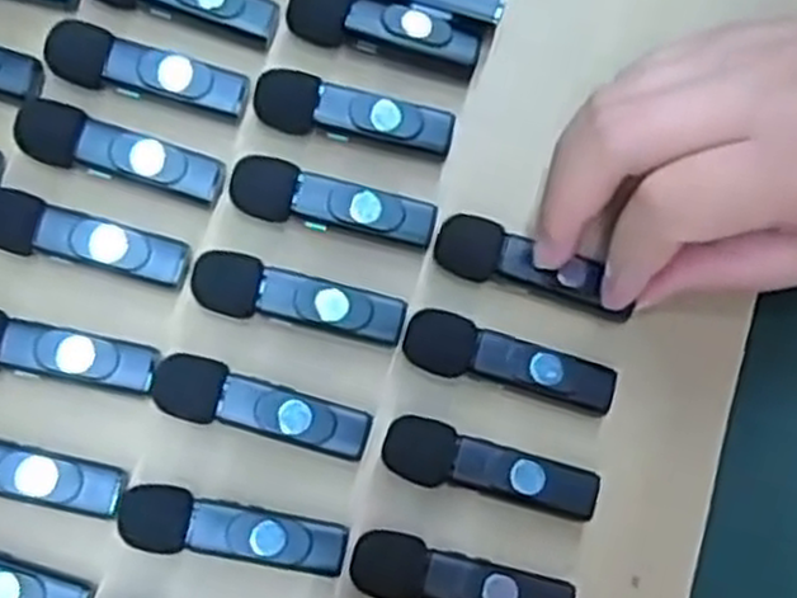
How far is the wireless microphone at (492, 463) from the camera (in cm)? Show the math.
Edges: (385, 437), (596, 506)
True size parallel to the image plane ≈ 6.6 cm
Size in pixels = √((596 - 385)² + (506 - 437)²) = 222 px
Focal length ≈ 960 px
Depth = focal length · true size / size in pixels = 960 · 6.6 / 222 = 28.5 cm
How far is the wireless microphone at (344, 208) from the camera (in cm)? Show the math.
Edges: (229, 181), (432, 231)
True size parallel to the image plane ≈ 6.6 cm
Size in pixels = √((432 - 229)² + (231 - 181)²) = 209 px
Depth = focal length · true size / size in pixels = 960 · 6.6 / 209 = 30.3 cm
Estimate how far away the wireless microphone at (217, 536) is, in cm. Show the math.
Edges: (117, 512), (347, 546)
True size parallel to the image plane ≈ 6.7 cm
Size in pixels = √((347 - 117)² + (546 - 512)²) = 232 px
Depth = focal length · true size / size in pixels = 960 · 6.7 / 232 = 27.7 cm
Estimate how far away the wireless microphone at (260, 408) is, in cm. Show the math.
Edges: (152, 378), (370, 432)
True size parallel to the image plane ≈ 6.7 cm
Size in pixels = √((370 - 152)² + (432 - 378)²) = 225 px
Depth = focal length · true size / size in pixels = 960 · 6.7 / 225 = 28.6 cm
